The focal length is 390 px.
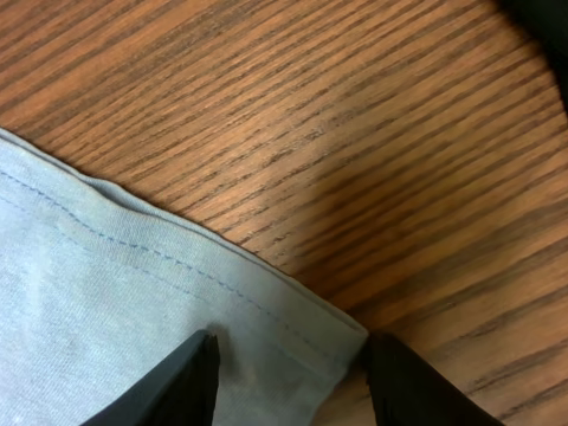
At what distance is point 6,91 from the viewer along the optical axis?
108 mm

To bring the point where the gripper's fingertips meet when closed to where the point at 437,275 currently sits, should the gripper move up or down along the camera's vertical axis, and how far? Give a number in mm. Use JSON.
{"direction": "up", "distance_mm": 19}

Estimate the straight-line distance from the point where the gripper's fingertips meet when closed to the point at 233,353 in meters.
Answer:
0.017

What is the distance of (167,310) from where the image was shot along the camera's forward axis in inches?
4.05

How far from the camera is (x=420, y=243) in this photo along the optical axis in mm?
97

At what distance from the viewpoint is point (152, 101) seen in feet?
0.339

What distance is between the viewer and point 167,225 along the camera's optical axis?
0.101 metres

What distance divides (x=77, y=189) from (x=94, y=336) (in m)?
0.041

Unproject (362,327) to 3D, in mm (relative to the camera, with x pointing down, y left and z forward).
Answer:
(29, -20, 99)

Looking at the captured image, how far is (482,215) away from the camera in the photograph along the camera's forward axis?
3.73 inches

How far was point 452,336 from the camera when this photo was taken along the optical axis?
0.317 ft

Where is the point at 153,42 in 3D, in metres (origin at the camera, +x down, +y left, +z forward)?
(-0.046, 0.035, 0.103)

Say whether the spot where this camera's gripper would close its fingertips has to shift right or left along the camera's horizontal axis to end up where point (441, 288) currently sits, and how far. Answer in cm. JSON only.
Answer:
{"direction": "right", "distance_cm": 3.8}

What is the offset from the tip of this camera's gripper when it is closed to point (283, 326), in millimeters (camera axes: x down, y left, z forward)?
(-5, 2, 5)

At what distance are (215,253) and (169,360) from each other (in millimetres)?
31

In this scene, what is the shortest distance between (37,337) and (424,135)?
0.391 feet

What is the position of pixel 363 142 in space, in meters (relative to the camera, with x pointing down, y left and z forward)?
(-0.018, -0.020, 0.097)

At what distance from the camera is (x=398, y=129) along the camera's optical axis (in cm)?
9.6

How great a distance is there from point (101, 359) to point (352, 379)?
2.72 inches

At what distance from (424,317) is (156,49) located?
0.100 m

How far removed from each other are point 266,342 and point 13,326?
0.240 ft

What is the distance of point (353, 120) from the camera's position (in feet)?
0.319
